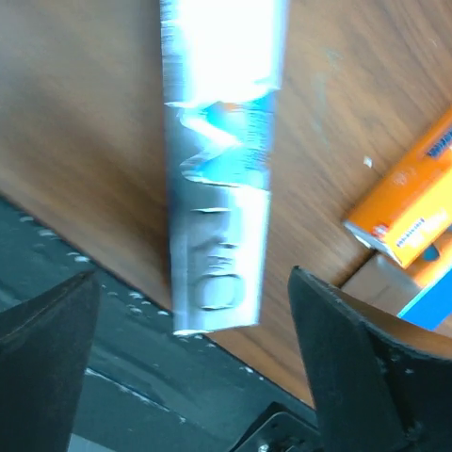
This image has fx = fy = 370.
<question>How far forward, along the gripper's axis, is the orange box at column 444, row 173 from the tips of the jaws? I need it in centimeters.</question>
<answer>8.4 centimeters.</answer>
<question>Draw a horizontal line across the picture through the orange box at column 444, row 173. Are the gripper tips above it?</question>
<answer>No.</answer>
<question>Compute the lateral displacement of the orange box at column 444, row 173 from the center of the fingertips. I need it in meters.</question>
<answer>Right 0.148 meters.</answer>
